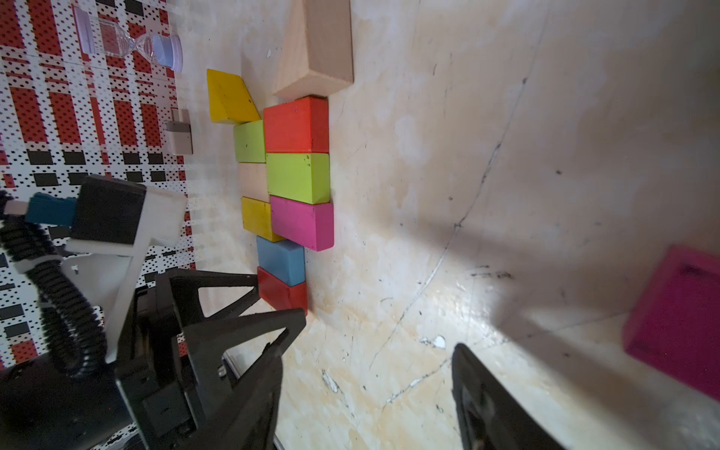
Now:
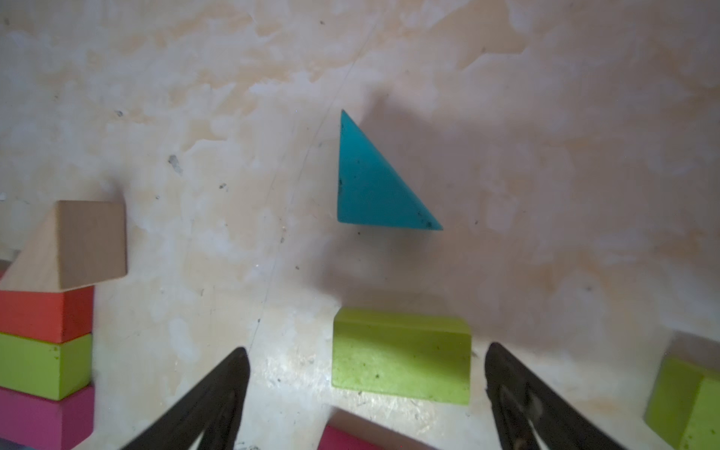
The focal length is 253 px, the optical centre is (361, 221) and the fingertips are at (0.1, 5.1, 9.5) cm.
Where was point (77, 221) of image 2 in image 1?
[317, 3]
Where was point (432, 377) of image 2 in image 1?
out of view
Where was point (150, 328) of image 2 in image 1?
[377, 136]
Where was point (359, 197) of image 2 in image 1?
out of view
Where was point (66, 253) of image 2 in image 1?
[311, 30]
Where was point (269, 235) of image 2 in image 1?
out of view
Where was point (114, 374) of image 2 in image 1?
[346, 192]
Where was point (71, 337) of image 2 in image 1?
[316, 150]
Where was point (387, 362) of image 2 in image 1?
out of view
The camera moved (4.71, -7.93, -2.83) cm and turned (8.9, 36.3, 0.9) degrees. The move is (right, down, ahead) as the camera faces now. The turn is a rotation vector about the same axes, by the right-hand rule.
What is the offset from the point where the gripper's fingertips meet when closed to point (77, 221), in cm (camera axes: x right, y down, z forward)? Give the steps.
Match in image 1: (317, 3)
Lens distortion: small
Without the rotation = (317, 3) rotated by (-8.9, -36.3, -0.9) degrees = (117, 1)
Disparity in y = 1 − 221 = -220 px
Pixels from centre = 1 − 221 = -220 px
Depth = (focal length × move down − pixels from centre × move ahead) / disparity = (253 × (-7.93) − (-220) × (-2.83)) / (-220) = (-2006.29 − 622.6) / (-220) = -2628.89 / (-220) = 11.9 cm
Right of the camera = (x − centre x) × depth / focal length = (77 − 361) × 11.9 / 253 = -13.4 cm
Down from the camera = (y − centre y) × depth / focal length = (221 − 221) × 11.9 / 253 = 0.0 cm
From the fingertips = (right, down, depth) − fingertips = (-13.4, 0.0, 11.9) − (0.1, 5.1, 9.5) = (-13.5, -5.1, 2.4) cm
Between the fingers? no
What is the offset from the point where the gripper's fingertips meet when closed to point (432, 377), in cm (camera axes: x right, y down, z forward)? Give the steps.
Match in image 1: out of view, so can't triangulate
Depth ≈ 10.8 cm
Right of the camera ≈ 3.0 cm
Down from the camera ≈ 6.2 cm
From the fingertips = (right, down, depth) − fingertips = (3.0, 6.2, 10.8) − (0.1, 5.1, 9.5) = (2.9, 1.1, 1.3) cm
Between the fingers? maybe
